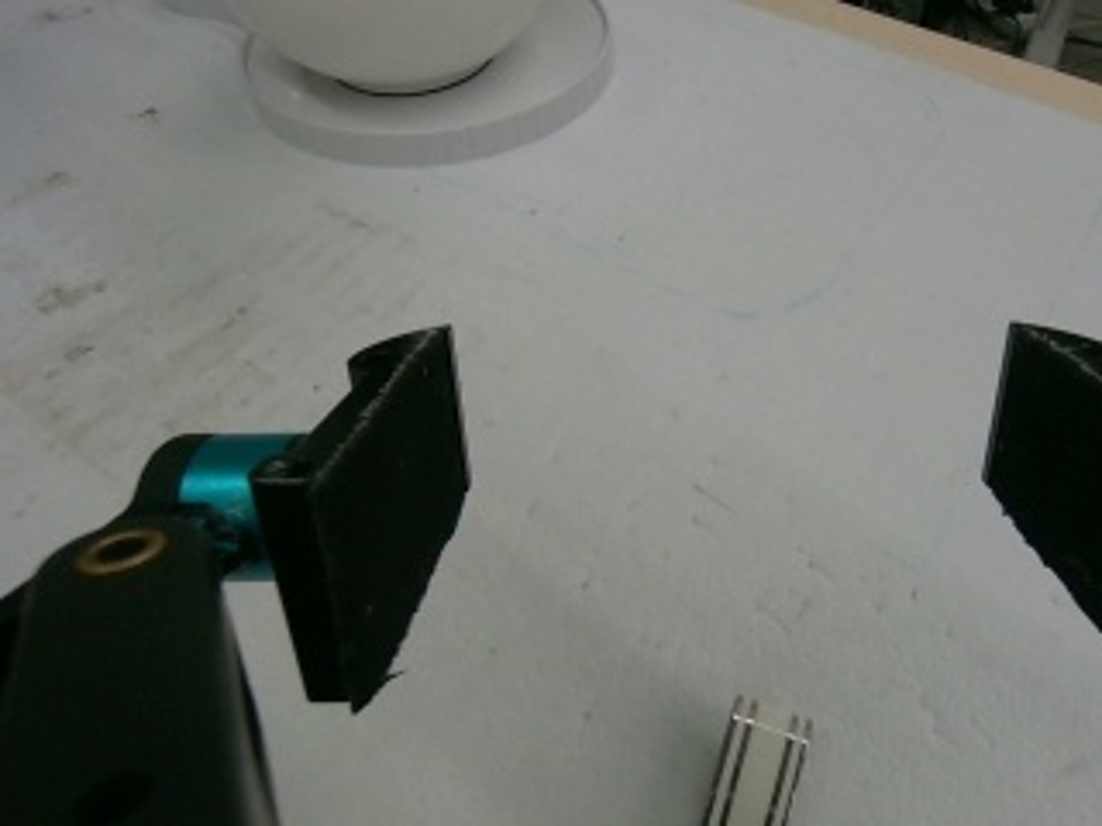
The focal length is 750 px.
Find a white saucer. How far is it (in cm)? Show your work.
Position in the image: (494, 111)
Edge pixels: (258, 112), (607, 68)
Size in pixels = sqrt((607 - 258)^2 + (112 - 68)^2) = 352 px
True size ≈ 15.1 cm
Distance from the camera = focal length * true size / size in pixels = 750 * 15.1 / 352 = 32.2 cm
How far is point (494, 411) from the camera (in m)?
0.233
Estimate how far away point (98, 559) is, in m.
0.067
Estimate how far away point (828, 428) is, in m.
0.231
